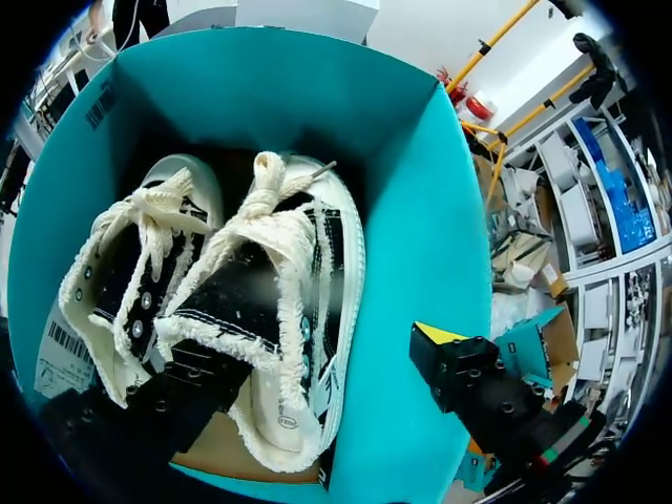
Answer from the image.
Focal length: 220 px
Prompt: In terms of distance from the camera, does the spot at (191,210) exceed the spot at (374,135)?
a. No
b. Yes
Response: a.

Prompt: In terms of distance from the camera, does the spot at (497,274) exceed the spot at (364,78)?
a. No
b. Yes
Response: b.

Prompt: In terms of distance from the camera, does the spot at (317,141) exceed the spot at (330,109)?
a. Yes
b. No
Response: a.

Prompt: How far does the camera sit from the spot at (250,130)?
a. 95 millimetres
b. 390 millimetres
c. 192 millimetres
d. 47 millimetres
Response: c.

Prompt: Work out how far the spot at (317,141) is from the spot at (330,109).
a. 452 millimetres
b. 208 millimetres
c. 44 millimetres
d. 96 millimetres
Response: c.

